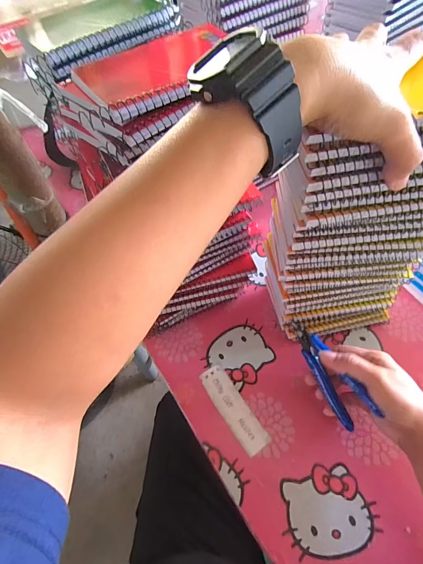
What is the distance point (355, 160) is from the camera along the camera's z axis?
0.20m

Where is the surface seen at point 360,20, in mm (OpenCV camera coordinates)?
(196, -345, 413)

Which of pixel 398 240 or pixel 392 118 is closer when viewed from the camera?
pixel 392 118

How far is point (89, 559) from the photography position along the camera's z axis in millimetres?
944

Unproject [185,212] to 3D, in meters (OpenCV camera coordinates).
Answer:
(-0.012, -0.033, 0.147)

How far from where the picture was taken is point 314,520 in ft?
1.01

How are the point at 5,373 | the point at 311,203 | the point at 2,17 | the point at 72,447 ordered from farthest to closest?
1. the point at 2,17
2. the point at 311,203
3. the point at 72,447
4. the point at 5,373

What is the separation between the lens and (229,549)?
419mm

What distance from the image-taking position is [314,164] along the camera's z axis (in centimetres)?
20.6

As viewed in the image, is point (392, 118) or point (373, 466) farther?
point (373, 466)

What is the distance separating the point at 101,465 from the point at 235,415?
3.058 feet

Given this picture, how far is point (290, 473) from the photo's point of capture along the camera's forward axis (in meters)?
0.33

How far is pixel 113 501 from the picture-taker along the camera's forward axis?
40.63 inches

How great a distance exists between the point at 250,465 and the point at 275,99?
342 millimetres

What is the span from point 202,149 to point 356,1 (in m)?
0.45

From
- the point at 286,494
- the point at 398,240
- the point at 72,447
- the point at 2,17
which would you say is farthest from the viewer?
the point at 2,17

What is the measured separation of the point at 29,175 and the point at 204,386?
37.9cm

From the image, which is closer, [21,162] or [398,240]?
[398,240]

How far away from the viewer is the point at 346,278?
319 mm

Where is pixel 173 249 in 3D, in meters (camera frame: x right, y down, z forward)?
(-0.018, -0.016, 0.149)

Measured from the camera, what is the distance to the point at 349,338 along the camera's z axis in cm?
40.9

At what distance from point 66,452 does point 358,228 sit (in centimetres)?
25.3

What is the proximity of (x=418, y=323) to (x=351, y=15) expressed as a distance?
0.42 metres
